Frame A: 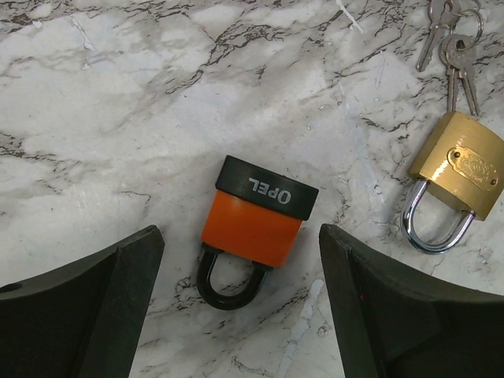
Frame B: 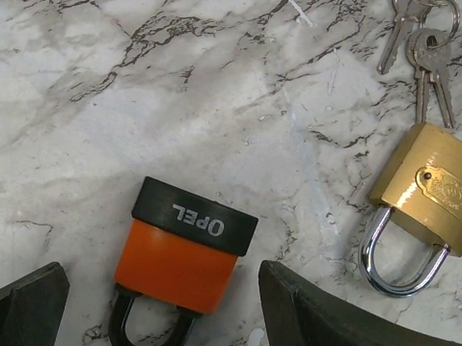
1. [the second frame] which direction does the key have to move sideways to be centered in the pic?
Left.
